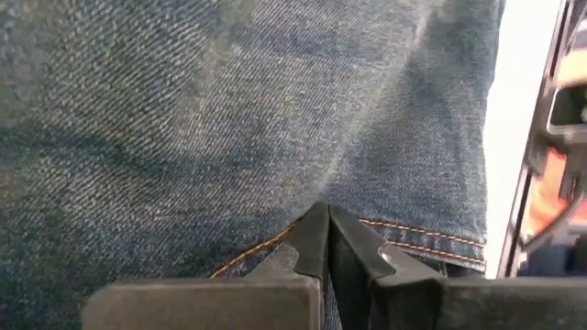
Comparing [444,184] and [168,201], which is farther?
[444,184]

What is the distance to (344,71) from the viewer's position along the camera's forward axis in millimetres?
112

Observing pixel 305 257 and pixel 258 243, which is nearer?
pixel 305 257

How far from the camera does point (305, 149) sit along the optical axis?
0.105m

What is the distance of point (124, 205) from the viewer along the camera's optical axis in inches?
3.21

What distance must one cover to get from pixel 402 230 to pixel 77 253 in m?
0.111

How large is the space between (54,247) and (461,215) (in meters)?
0.146

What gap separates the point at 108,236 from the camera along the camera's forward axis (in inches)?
3.15

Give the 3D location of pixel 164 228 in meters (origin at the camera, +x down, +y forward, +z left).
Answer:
(0.018, 0.086, 0.038)

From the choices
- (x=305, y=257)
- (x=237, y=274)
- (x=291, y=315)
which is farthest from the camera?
(x=237, y=274)

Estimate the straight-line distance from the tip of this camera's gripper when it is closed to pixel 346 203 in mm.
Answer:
14

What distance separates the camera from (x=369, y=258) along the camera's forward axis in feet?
0.215

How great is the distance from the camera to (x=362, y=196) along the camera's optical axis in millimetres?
120

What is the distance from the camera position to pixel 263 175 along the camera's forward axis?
0.098 m

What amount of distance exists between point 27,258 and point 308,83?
94mm

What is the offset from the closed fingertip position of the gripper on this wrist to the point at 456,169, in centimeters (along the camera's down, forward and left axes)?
(-1.9, 2.3, -6.2)

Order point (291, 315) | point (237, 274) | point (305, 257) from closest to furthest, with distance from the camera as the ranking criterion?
point (291, 315) → point (305, 257) → point (237, 274)

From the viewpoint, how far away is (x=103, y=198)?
7.9cm

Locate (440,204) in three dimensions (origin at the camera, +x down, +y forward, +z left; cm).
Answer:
(1.6, 12.9, -6.3)

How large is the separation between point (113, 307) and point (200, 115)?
6.2 cm

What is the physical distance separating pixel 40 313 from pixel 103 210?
0.028m

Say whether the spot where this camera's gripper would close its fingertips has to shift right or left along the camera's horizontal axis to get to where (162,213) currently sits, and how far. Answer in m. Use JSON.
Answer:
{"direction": "left", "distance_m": 0.049}

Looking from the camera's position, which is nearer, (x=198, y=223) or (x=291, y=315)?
(x=291, y=315)

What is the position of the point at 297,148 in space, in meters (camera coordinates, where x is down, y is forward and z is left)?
(-0.007, 0.103, -0.001)

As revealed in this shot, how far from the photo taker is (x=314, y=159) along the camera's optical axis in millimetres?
108
